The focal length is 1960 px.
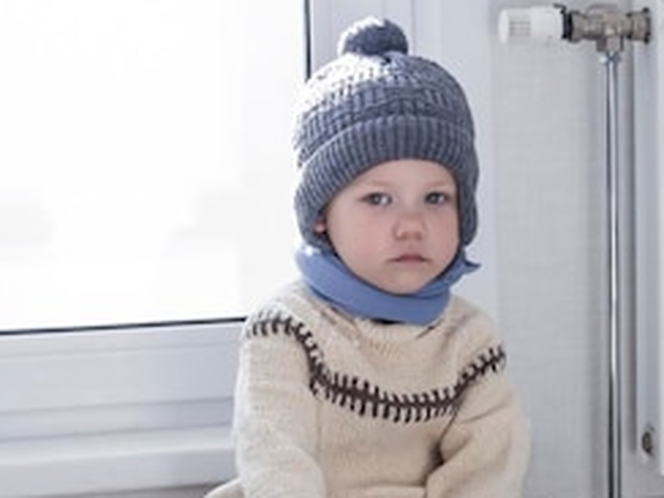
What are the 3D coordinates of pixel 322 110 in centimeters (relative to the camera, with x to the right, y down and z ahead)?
(-1, -13, 184)

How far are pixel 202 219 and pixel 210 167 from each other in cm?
6

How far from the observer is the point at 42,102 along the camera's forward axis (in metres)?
2.18

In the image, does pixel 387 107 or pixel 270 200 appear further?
pixel 270 200

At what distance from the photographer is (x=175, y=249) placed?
222 centimetres

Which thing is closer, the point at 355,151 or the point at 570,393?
the point at 355,151

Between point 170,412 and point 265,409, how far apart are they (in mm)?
427

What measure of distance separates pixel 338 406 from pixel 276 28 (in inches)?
21.7

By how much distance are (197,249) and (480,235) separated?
324mm

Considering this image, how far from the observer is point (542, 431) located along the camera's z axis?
2199mm

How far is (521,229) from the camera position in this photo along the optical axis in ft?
7.12

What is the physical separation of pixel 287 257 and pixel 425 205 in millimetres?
437

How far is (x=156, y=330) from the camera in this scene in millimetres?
2199

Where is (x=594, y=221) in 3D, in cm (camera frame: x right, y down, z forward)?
(30, -3, 219)

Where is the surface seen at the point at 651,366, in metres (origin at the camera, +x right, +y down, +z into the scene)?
(0.35, 0.13, 2.14)

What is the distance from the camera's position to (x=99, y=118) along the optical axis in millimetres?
2192

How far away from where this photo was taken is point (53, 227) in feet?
7.20

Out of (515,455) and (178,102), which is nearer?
(515,455)

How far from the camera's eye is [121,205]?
2.21 m

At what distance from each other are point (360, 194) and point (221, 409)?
47 cm

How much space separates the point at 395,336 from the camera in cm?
185
